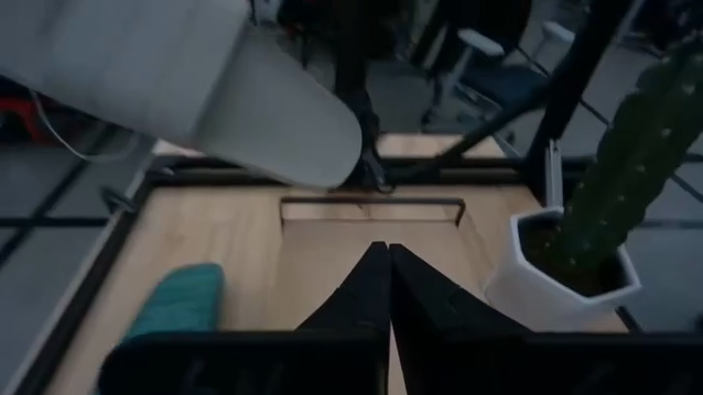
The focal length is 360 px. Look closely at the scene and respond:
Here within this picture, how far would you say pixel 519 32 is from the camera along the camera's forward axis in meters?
2.16

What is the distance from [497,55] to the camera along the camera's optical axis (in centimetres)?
200.1

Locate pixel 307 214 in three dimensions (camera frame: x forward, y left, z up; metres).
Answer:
(0.628, 0.076, -0.029)

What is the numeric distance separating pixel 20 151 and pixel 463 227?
9.982ft

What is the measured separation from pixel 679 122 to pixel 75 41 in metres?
0.42

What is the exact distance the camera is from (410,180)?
69.7 cm

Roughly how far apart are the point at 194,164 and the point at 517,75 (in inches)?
82.08

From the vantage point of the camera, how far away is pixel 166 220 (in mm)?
595

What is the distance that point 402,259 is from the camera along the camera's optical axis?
0.09 meters

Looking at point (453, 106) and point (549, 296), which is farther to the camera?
point (453, 106)

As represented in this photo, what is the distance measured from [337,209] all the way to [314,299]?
0.19 m

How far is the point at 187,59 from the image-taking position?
7.91 inches

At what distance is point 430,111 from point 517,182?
6.737 feet

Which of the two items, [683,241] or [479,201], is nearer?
[479,201]

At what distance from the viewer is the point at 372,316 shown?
6.2cm

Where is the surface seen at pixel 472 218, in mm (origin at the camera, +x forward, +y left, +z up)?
(643, -218, -38)

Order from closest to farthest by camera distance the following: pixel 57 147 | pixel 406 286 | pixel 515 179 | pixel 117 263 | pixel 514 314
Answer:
pixel 406 286, pixel 514 314, pixel 117 263, pixel 515 179, pixel 57 147

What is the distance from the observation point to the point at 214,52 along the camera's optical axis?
20.4 cm

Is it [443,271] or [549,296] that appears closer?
[549,296]

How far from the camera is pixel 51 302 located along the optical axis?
5.014ft

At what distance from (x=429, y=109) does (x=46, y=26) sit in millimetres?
2669

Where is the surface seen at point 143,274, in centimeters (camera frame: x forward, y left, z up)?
(51.1, 29.9, -11.1)

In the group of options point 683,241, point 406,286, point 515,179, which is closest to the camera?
point 406,286
